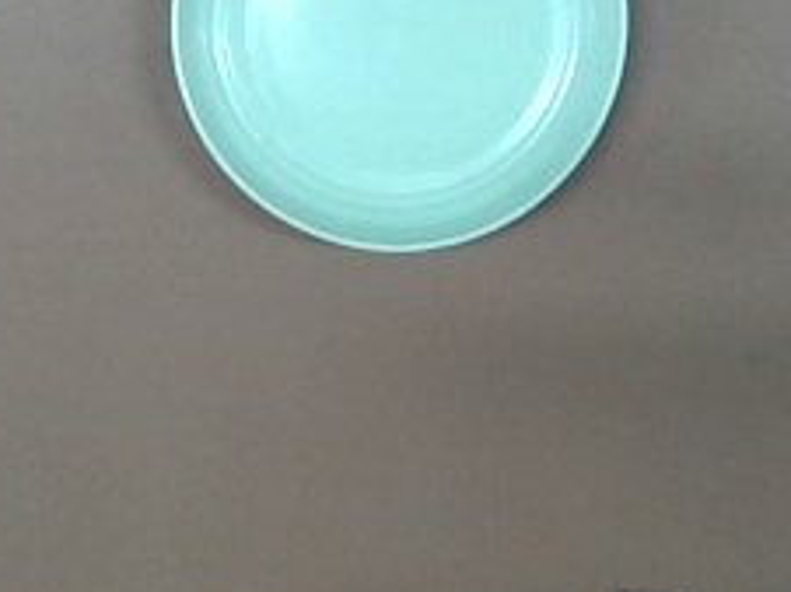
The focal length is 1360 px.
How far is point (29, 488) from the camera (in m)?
0.647
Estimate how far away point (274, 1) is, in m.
0.614
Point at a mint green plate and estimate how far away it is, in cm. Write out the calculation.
Position in the image: (400, 8)
Edges: (173, 22), (624, 22)
Span in the image = 624 - 173 = 451 px
Real span ~ 19.8 cm
Distance from the camera = focal length * real span / span in the image = 1360 * 19.8 / 451 = 59.7 cm
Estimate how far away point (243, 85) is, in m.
0.614
